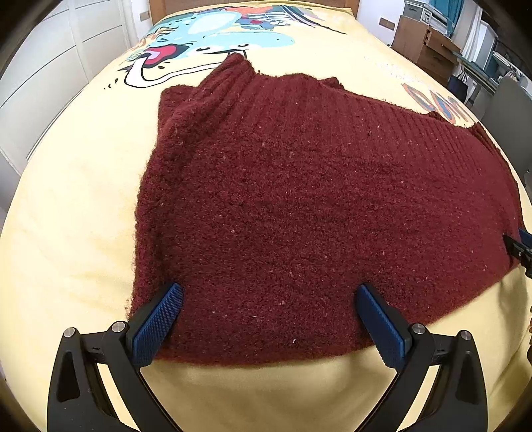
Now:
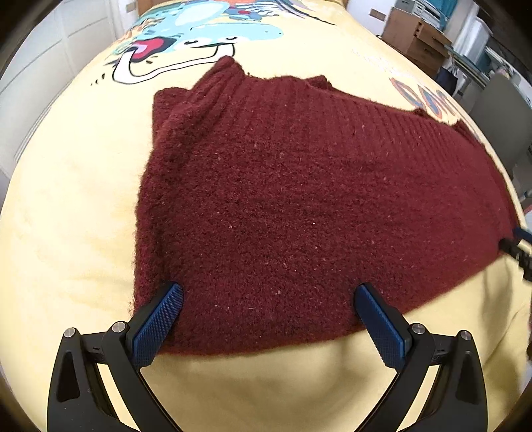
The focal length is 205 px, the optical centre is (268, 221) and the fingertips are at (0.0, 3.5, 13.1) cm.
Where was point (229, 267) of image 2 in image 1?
[229, 273]
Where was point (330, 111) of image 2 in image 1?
[343, 111]
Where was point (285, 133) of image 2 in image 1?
[295, 132]
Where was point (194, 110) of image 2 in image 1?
[198, 107]
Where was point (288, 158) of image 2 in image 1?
[298, 157]
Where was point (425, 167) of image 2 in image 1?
[443, 171]
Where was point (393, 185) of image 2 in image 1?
[411, 190]
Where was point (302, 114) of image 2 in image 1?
[313, 112]
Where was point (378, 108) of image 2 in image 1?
[394, 109]
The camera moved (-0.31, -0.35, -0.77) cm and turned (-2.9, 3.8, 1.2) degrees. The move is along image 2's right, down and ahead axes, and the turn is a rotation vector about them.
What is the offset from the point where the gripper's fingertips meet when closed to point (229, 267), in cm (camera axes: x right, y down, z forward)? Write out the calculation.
Match in image 1: (229, 273)
Lens distortion: too large to triangulate
Depth ≈ 11.4 cm
Right of the camera = (x - centre x) · depth / focal length = (229 - 268) · 11.4 / 205 = -2.2 cm
Down from the camera = (y - centre y) · depth / focal length = (267 - 221) · 11.4 / 205 = 2.6 cm
From the fingertips = (right, down, depth) - fingertips = (-2.2, 2.6, 11.4) - (0.0, 3.5, 13.1) = (-2.2, -0.9, -1.7) cm
Would the fingertips close on that exact spot? maybe
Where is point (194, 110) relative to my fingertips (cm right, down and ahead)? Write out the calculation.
Match in image 1: (198, 107)
Lens distortion: too large to triangulate
Depth ≈ 13.6 cm
Right of the camera ≈ -5.8 cm
Down from the camera ≈ -8.7 cm
From the fingertips = (right, down, depth) - fingertips = (-5.8, -8.7, 13.6) - (0.0, 3.5, 13.1) = (-5.8, -12.2, 0.5) cm
Would the fingertips close on that exact spot? no
